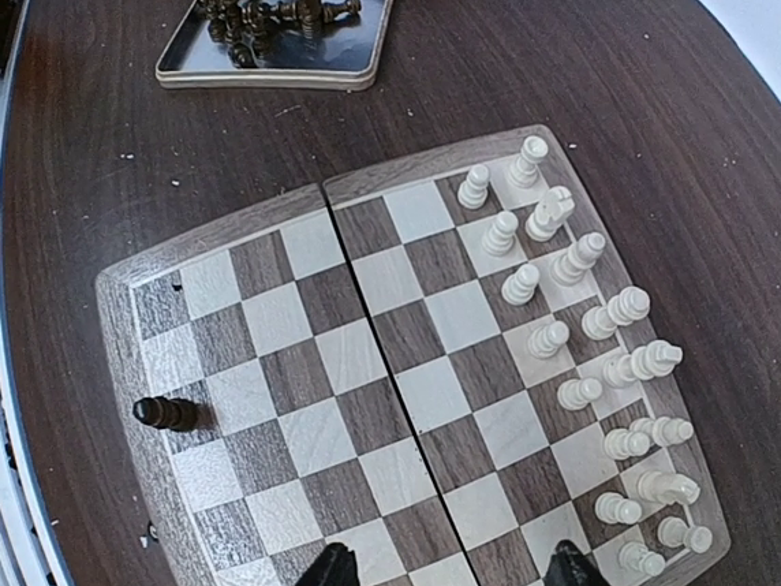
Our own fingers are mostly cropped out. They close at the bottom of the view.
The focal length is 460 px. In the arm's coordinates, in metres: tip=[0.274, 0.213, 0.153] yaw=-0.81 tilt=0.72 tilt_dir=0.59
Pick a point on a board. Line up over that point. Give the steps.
Board: pixel (387, 422)
Spot straight below the gripper: (414, 507)
Error right in the image ≈ -0.013 m
Error up in the image ≈ 0.040 m
Image right, in the arm's axes = (cos(yaw), sin(yaw)) = (cos(-0.81), sin(-0.81)) = (0.689, -0.724)
Image up, in the arm's axes = (-sin(yaw), cos(yaw)) = (0.724, 0.689)
Move = error right × image right + error up × image up = -0.013 × (0.689, -0.724) + 0.040 × (0.724, 0.689) = (0.020, 0.037) m
Goal = tip + move = (0.274, 0.213) + (0.020, 0.037) = (0.294, 0.250) m
Length of the move = √(0.020² + 0.037²) = 0.042 m
Lined up to begin with (within 0.02 m)? 0.042 ≥ 0.02, so no
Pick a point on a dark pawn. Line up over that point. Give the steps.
Dark pawn: pixel (156, 411)
Spot straight below the gripper: (414, 507)
Error right in the image ≈ -0.113 m
Error up in the image ≈ 0.038 m
Image right, in the arm's axes = (cos(yaw), sin(yaw)) = (cos(-0.81), sin(-0.81)) = (0.689, -0.724)
Image up, in the arm's axes = (-sin(yaw), cos(yaw)) = (0.724, 0.689)
Move = error right × image right + error up × image up = -0.113 × (0.689, -0.724) + 0.038 × (0.724, 0.689) = (-0.050, 0.108) m
Goal = tip + move = (0.274, 0.213) + (-0.050, 0.108) = (0.224, 0.321) m
Length of the move = √((-0.050)² + 0.108²) = 0.119 m
Lined up to begin with (within 0.02 m)? 0.119 ≥ 0.02, so no
